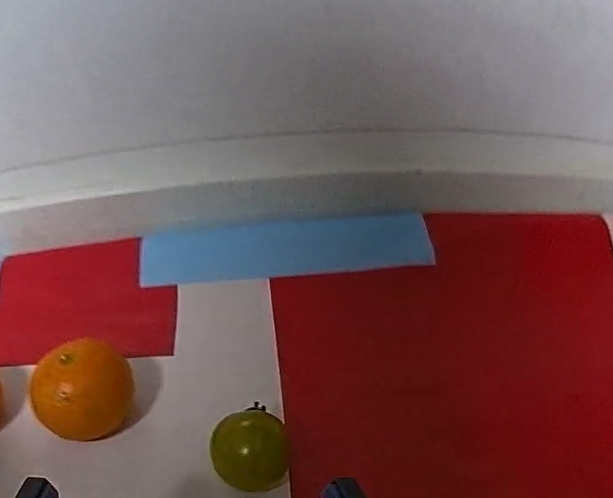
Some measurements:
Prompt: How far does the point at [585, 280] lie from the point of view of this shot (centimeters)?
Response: Close to 27 cm.

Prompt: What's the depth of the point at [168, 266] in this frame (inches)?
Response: Depth: 11 in.

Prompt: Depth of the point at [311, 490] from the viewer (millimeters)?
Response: Approximately 171 mm.

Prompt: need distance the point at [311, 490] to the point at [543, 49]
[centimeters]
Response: About 28 cm.

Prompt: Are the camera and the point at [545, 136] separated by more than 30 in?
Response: no

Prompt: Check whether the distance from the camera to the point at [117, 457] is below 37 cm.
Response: yes

